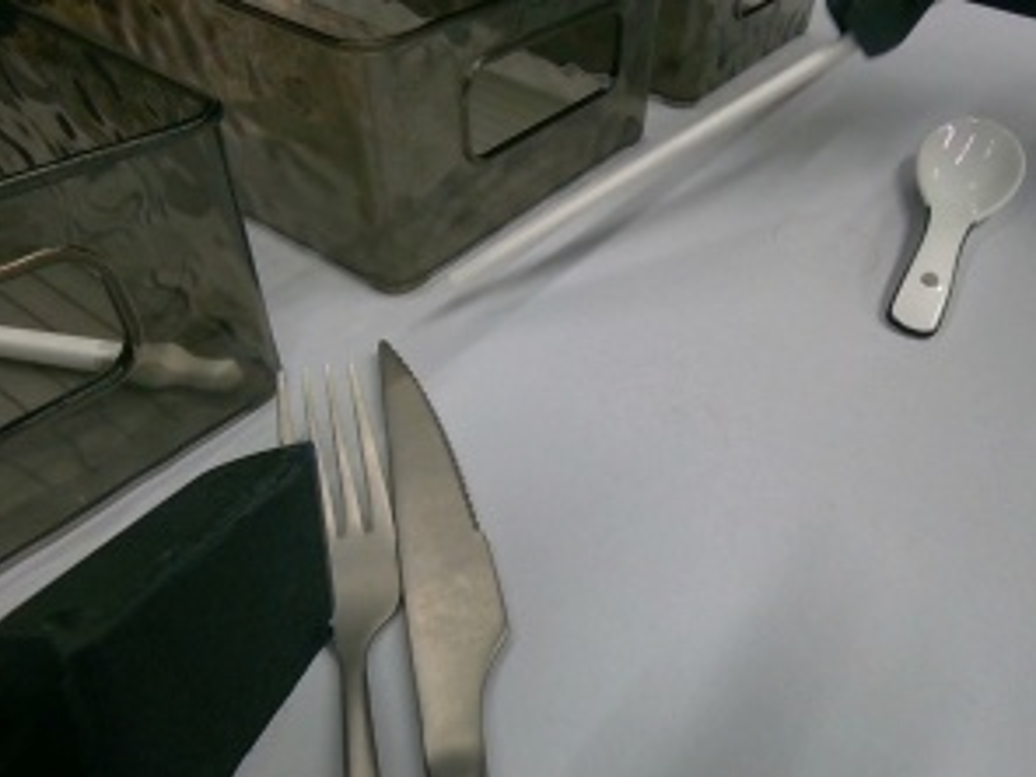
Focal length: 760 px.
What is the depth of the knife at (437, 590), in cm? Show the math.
Physical span ≈ 2.0 cm
Edges: (403, 595), (493, 584)
Span in pixels = √((493 − 403)² + (595 − 584)²) = 91 px
Depth = focal length × physical span / span in pixels = 760 × 2.0 / 91 = 16.7 cm
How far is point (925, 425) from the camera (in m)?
0.225
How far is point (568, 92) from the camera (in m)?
0.311
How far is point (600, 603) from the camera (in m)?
0.174
